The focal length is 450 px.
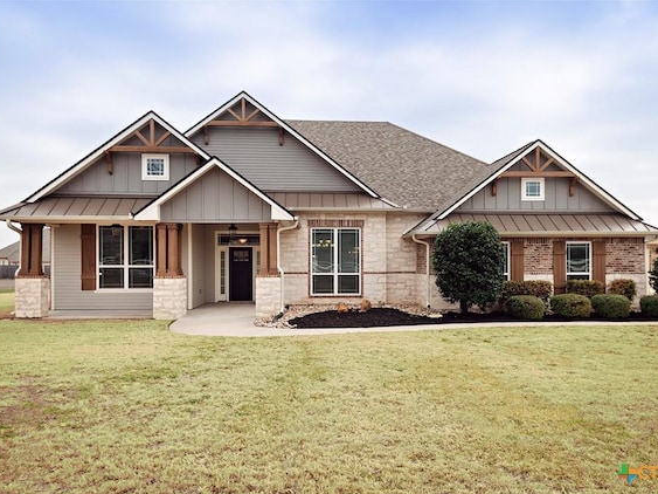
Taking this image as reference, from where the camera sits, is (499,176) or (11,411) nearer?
(11,411)

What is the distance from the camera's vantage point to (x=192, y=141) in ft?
55.6

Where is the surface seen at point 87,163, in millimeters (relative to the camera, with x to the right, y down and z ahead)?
(-7963, -2757, 15123)

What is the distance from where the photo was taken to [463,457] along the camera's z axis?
4259 mm

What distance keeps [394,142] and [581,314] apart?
36.2 feet

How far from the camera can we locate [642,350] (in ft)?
30.3

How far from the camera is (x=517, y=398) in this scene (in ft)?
19.8

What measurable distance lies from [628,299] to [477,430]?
1279cm

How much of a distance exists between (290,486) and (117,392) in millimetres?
3754

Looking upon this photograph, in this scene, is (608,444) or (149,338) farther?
(149,338)

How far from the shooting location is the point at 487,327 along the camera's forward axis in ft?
40.0

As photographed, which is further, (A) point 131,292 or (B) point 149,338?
(A) point 131,292

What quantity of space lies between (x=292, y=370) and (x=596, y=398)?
14.9ft

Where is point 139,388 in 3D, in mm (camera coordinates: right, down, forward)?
(-2753, 2051, 6652)

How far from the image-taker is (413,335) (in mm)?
10968

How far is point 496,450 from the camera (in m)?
4.42

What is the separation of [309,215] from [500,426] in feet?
38.1

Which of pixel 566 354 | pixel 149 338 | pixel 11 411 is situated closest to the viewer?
pixel 11 411

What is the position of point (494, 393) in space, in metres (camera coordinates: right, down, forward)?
(2.34, 2.06, 6.27)

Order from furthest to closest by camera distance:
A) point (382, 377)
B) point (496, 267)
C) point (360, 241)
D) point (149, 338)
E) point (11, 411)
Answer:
1. point (360, 241)
2. point (496, 267)
3. point (149, 338)
4. point (382, 377)
5. point (11, 411)

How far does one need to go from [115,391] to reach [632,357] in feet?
30.0

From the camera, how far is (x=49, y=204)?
48.8 ft

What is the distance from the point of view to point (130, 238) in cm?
1550
